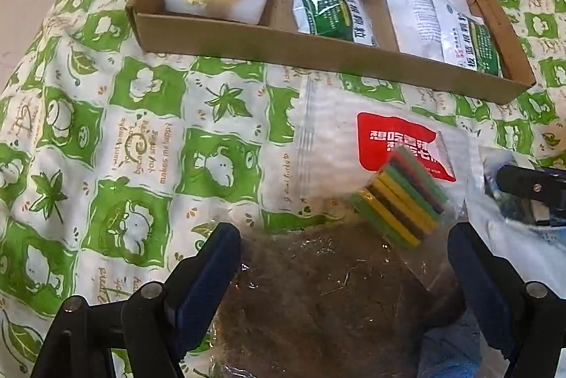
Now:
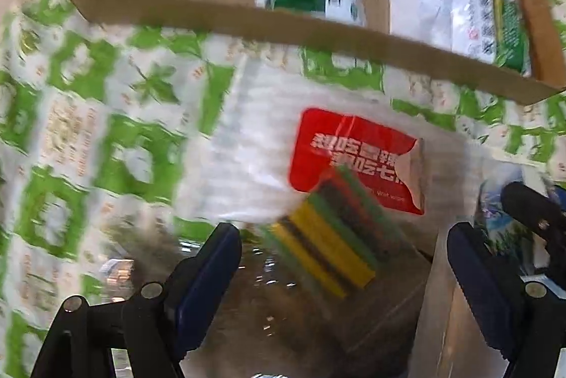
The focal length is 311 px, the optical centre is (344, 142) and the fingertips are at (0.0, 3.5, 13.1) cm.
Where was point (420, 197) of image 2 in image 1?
[451, 169]
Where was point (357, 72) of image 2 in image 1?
[382, 88]
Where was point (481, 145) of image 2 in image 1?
[477, 137]
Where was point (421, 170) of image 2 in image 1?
[445, 152]
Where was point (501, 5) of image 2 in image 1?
[475, 29]
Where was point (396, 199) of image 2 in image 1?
[435, 172]
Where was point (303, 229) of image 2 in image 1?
[384, 195]
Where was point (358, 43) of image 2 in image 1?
[380, 65]
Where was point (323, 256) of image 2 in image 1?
[402, 213]
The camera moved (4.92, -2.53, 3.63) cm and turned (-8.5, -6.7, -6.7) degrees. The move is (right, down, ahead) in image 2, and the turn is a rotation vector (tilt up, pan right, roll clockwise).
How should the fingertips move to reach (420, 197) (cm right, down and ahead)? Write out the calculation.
Match in image 1: (451, 169)
Lens distortion: small
With the camera's turn undone = (451, 169) rotated by (8.5, 6.7, 6.7) degrees = (491, 138)
Disparity in x = 491 - 420 = 71 px
Pixels from centre = 491 - 344 = 147 px
Depth = (focal length * move right - pixels from centre * move ahead) / disparity = (311 * 4.92 - 147 * 3.63) / 71 = (1530.12 - 533.61) / 71 = 996.51 / 71 = 14.0 cm
Right of the camera ≈ 3.6 cm
Down from the camera ≈ 2.6 cm
Offset = (right, down, depth) - fingertips = (3.6, 2.6, 14.0) - (0.0, 3.5, 13.1) = (3.6, -0.9, 0.9) cm
If I closed now, would that point be between the fingertips? maybe
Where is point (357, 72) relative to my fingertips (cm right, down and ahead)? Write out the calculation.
Match in image 1: (382, 88)
Lens distortion: small
With the camera's turn undone = (382, 88) rotated by (8.5, 6.7, 6.7) degrees = (431, 44)
Disparity in x = 431 - 357 = 74 px
Pixels from centre = 431 - 344 = 87 px
Depth = (focal length * move right - pixels from centre * move ahead) / disparity = (311 * 4.92 - 87 * 3.63) / 74 = (1530.12 - 315.81) / 74 = 1214.31 / 74 = 16.4 cm
Right of the camera = (x - centre x) * depth / focal length = (357 - 344) * 16.4 / 311 = 0.7 cm
Down from the camera = (y - centre y) * depth / focal length = (72 - 142) * 16.4 / 311 = -3.7 cm
Offset = (right, down, depth) - fingertips = (0.7, -3.7, 16.4) - (0.0, 3.5, 13.1) = (0.7, -7.2, 3.3) cm
If I closed now, would that point be between the fingertips? no
